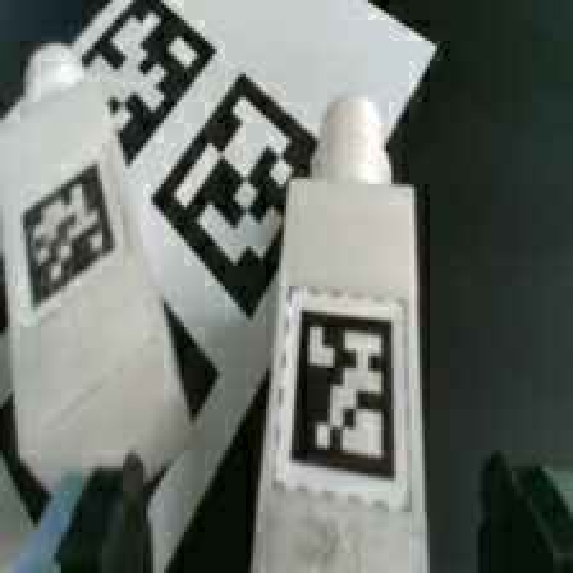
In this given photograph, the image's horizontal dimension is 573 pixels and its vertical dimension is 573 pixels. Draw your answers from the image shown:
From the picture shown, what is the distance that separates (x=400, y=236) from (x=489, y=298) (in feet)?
0.15

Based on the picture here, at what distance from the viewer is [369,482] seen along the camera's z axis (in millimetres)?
73

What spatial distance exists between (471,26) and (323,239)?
0.356 ft

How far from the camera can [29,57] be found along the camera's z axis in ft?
0.58

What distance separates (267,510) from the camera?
0.237 ft

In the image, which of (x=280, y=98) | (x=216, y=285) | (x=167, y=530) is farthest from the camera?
(x=280, y=98)

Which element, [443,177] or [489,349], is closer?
[489,349]

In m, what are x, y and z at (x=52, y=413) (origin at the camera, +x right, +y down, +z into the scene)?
(-0.048, 0.015, 0.082)

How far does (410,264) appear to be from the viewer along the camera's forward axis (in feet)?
0.29

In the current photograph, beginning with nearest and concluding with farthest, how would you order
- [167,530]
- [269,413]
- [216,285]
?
[269,413], [167,530], [216,285]

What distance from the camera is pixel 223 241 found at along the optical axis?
132 mm

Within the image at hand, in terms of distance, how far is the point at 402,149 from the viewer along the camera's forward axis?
0.14 m

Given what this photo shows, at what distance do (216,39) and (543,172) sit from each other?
12.6 centimetres

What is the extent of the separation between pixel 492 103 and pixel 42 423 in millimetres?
149

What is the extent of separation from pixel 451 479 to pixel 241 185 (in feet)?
0.27

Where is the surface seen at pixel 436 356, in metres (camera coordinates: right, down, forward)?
(0.041, 0.012, 0.114)

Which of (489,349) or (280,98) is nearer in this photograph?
(489,349)

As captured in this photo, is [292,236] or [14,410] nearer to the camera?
[292,236]

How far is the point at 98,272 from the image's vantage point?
0.307ft

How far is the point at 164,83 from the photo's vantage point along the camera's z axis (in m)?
0.16

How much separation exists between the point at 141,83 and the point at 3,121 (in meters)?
0.05

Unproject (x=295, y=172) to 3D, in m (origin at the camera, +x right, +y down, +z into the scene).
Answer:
(0.002, -0.022, 0.141)

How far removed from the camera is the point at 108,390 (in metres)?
0.09
